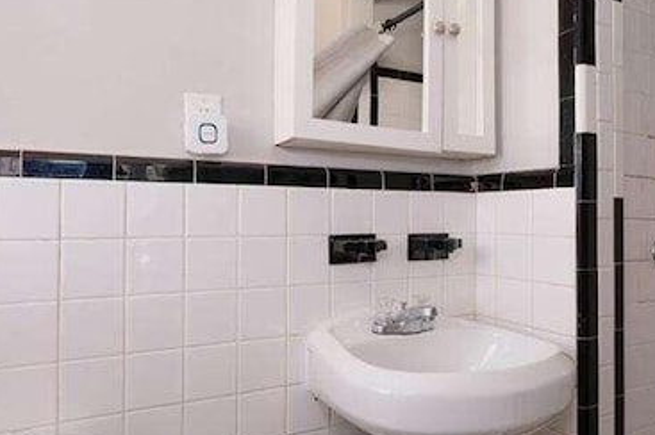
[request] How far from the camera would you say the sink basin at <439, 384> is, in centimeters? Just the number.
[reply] 87.5
